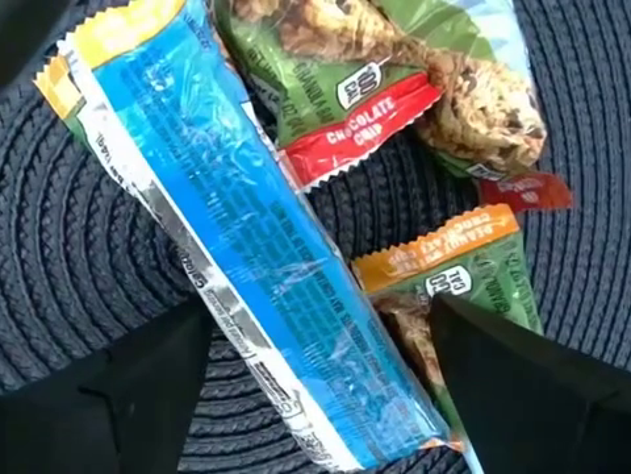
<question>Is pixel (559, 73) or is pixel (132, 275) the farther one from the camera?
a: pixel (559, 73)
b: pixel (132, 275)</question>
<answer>a</answer>
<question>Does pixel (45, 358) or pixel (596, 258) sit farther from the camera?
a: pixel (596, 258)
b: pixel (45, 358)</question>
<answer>a</answer>
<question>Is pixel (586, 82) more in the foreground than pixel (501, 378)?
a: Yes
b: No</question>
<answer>b</answer>
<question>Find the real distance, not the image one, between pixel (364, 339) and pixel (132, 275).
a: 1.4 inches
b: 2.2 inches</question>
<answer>b</answer>
